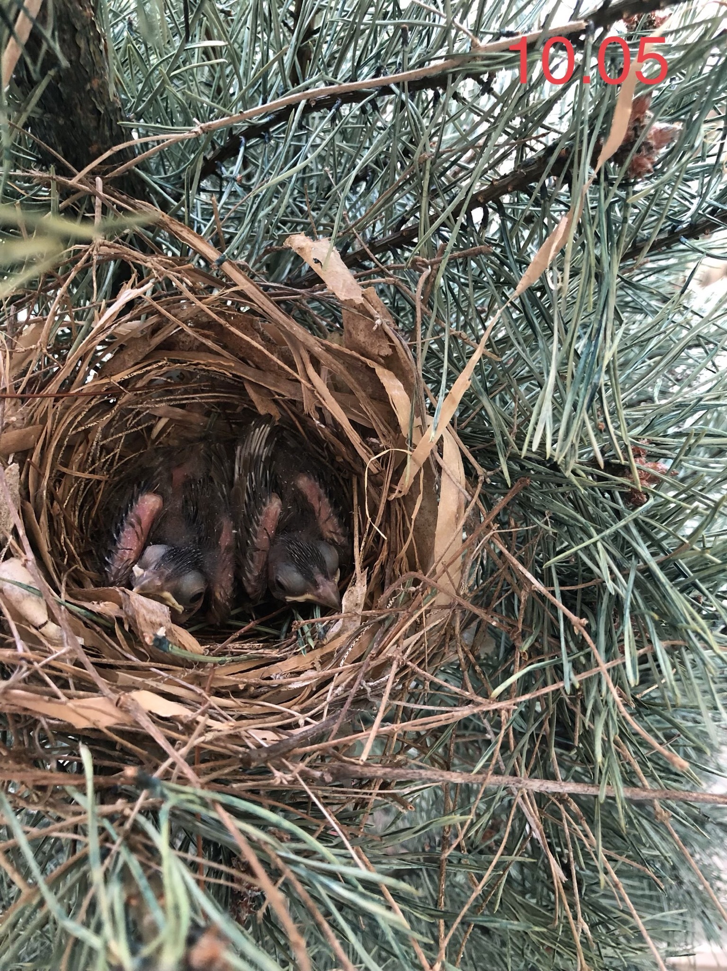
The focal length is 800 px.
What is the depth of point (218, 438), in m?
0.228
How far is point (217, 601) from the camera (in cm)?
20.9
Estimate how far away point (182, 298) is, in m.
0.165
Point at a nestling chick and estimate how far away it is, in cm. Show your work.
Location: (285, 520)
Opposite edges: (260, 421), (307, 600)
Span in pixels = √((307 - 260)² + (600 - 421)²) = 185 px
Actual span ≈ 5.0 cm
Distance from the camera = focal length × actual span / span in pixels = 800 × 5.0 / 185 = 21.6 cm
